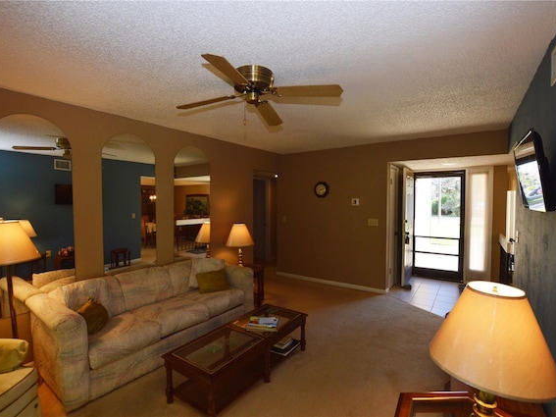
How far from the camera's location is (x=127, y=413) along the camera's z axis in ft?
6.75

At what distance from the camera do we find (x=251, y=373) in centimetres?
249

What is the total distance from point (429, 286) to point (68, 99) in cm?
594

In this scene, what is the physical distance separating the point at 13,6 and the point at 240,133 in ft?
9.18

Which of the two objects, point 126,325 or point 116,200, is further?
point 116,200

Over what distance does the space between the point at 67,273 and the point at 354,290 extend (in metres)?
4.10

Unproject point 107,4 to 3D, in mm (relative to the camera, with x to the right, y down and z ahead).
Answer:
(-838, -1002, 1401)

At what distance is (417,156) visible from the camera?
4.43 m

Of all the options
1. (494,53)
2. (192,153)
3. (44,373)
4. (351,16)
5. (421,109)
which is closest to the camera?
(351,16)

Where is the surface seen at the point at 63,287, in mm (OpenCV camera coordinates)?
(-1908, 705, 2531)

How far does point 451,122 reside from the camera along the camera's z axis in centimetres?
350

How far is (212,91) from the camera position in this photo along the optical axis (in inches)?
99.5

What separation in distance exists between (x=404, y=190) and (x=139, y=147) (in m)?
4.19

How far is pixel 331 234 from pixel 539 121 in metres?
3.57

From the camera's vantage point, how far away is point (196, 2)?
1.39 metres

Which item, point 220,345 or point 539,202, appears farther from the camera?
point 220,345

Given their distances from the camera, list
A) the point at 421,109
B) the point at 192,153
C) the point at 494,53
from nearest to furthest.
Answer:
the point at 494,53, the point at 421,109, the point at 192,153

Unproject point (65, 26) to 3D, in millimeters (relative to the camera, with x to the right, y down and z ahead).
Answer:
(-1176, -1008, 1575)

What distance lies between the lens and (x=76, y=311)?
243cm

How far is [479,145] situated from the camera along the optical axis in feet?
13.0

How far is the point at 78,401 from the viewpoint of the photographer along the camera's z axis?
2.08 m

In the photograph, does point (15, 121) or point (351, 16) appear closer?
point (351, 16)

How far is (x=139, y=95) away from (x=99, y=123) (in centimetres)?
77
